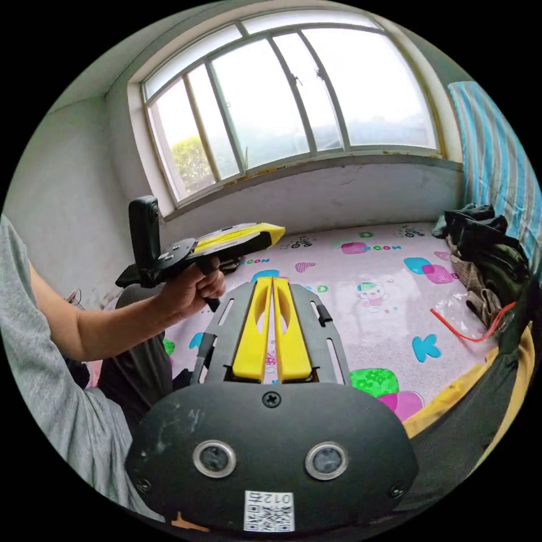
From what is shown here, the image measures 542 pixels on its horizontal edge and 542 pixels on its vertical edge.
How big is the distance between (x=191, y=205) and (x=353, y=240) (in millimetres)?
1355

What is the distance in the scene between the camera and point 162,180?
1.322 meters

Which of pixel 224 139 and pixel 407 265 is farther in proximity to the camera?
pixel 224 139

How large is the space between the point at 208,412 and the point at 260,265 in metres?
0.949

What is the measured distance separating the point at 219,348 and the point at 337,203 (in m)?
1.198

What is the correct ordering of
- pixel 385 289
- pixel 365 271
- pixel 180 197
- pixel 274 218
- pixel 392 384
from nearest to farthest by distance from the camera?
pixel 392 384, pixel 385 289, pixel 365 271, pixel 274 218, pixel 180 197

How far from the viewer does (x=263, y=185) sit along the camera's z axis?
1.040 metres

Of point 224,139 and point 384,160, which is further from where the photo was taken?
point 224,139

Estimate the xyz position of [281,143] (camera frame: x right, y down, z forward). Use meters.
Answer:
(0.097, -1.087, 1.021)

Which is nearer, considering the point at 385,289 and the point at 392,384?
the point at 392,384

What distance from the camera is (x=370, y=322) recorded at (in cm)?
45.3

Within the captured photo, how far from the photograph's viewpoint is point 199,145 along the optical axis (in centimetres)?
111.9

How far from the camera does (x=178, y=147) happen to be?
1151 millimetres

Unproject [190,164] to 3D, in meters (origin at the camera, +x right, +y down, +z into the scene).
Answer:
(-0.797, -1.140, 1.256)

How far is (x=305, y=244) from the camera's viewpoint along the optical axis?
103.7cm

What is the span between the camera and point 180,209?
131.1cm

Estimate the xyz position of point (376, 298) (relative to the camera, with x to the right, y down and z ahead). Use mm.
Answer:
(402, 77, 517)

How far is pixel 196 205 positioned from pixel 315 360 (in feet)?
5.005

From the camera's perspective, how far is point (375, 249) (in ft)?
2.497

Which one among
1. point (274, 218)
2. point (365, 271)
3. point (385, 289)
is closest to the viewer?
point (385, 289)

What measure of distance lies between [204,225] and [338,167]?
1.200 metres

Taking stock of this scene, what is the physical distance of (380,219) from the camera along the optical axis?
3.180 feet

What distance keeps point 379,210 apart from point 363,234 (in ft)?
0.817
